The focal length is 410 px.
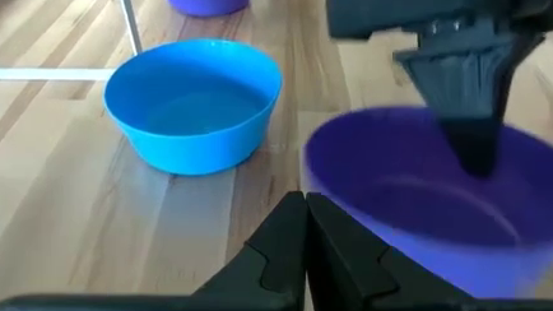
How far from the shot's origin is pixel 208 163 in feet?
0.891

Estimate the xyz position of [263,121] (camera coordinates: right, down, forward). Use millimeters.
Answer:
(-9, -23, 275)

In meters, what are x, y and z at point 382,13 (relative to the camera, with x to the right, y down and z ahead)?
(0.040, -0.054, 0.155)

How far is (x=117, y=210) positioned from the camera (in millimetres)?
261

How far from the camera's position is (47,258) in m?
0.236

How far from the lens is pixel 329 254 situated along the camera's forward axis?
0.080 meters

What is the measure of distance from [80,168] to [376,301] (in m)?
0.275

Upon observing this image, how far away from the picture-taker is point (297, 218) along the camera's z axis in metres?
0.087

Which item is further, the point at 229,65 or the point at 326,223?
the point at 229,65

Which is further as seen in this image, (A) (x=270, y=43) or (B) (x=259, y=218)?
(A) (x=270, y=43)

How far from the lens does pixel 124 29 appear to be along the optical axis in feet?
1.441

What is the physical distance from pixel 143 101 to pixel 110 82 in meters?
0.036

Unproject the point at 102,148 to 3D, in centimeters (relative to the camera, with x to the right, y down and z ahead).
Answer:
(-12.9, -0.5, 30.4)

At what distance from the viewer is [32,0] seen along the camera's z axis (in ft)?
1.619

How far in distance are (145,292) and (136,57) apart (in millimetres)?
171

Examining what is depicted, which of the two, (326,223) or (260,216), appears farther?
(260,216)

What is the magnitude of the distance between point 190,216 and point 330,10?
0.503 feet

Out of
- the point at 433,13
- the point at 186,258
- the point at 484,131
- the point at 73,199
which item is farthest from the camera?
the point at 73,199

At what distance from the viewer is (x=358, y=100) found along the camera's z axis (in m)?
0.349

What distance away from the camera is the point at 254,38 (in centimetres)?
42.7

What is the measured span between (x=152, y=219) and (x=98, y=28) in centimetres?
28.1

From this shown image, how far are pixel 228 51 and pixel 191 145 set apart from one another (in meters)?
0.105

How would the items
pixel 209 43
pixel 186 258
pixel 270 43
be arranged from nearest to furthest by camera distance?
pixel 186 258 < pixel 209 43 < pixel 270 43
